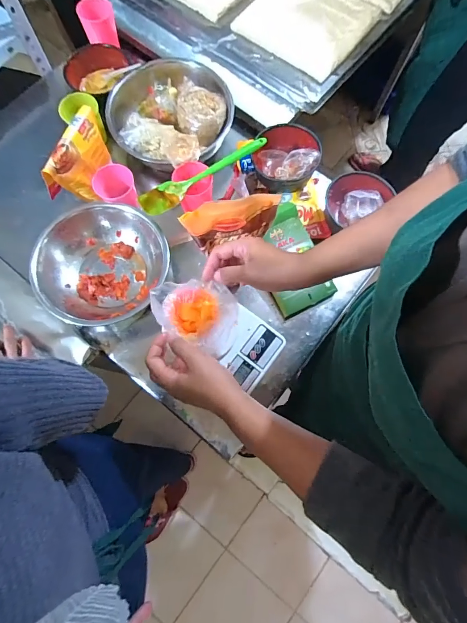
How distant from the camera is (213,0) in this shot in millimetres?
779

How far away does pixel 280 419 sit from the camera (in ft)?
1.29

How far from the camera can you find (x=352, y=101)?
1557 millimetres

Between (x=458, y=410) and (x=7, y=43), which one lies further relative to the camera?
(x=7, y=43)

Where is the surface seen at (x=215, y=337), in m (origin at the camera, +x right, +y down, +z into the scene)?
(-0.032, 0.047, 0.623)

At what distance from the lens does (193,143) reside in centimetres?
66.7

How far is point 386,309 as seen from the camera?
0.684 feet

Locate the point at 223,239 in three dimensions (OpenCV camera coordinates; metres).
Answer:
(-0.015, -0.110, 0.517)

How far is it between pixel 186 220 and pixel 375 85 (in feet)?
4.95

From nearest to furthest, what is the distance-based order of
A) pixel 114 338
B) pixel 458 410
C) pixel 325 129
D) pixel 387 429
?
pixel 458 410, pixel 387 429, pixel 114 338, pixel 325 129

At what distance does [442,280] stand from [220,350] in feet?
1.46

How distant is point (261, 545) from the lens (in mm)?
1172

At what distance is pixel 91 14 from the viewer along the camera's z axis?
2.377ft

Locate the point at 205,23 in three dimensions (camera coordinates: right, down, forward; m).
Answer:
(-0.065, -0.656, 0.778)

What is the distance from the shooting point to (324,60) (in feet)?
2.48

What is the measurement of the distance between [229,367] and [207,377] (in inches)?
8.62

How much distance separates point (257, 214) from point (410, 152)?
36.27 inches

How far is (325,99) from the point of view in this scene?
29.77 inches

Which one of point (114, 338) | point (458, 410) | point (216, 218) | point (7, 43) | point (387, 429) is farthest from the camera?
point (7, 43)

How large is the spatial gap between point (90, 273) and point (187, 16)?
2.100 feet

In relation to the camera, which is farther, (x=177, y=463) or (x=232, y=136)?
(x=177, y=463)

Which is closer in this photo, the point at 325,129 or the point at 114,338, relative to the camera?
the point at 114,338

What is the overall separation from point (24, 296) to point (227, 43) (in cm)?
69.2
